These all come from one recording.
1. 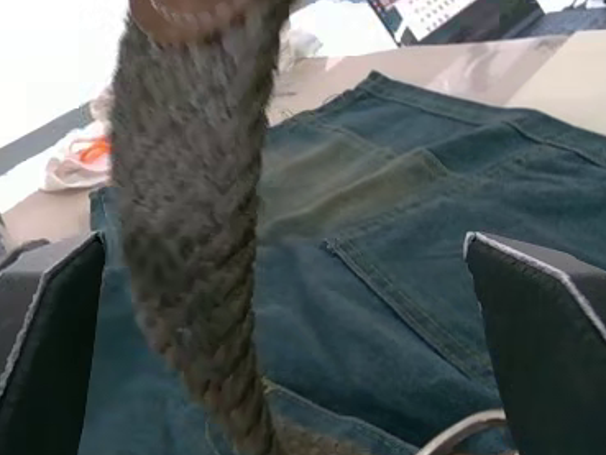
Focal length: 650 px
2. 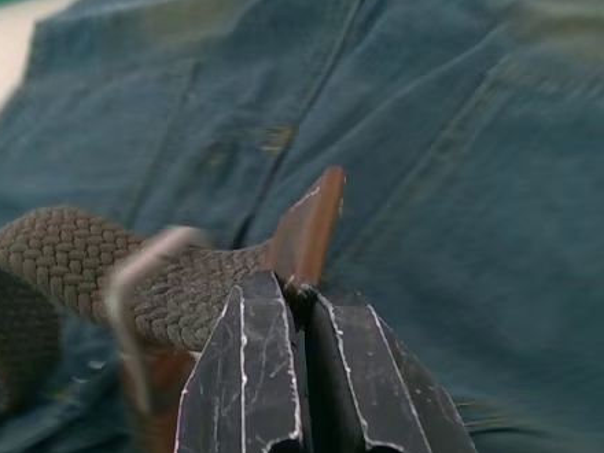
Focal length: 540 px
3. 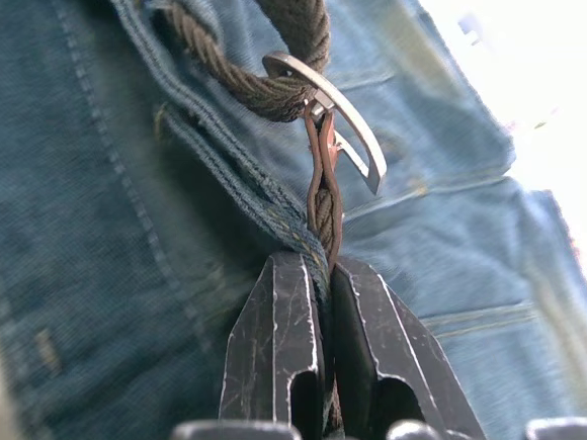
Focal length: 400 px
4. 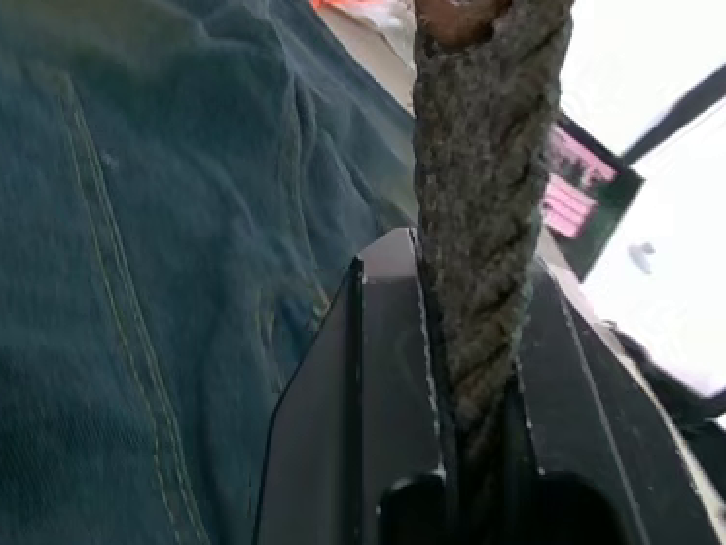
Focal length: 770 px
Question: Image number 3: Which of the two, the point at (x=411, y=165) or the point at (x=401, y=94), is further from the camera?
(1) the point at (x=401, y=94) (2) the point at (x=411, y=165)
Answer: 1

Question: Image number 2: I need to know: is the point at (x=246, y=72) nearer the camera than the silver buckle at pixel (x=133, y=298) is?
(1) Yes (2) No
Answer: 2

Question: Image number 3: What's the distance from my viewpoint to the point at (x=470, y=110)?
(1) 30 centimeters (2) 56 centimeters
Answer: 1

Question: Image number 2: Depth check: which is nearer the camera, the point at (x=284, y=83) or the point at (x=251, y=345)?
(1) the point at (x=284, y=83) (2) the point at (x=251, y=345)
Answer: 2

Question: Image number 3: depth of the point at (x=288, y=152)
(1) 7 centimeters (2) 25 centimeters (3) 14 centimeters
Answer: 3

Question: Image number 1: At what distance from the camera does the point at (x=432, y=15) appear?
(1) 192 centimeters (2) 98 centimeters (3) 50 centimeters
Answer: 2

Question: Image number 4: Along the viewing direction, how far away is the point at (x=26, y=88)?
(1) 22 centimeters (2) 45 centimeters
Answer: 1

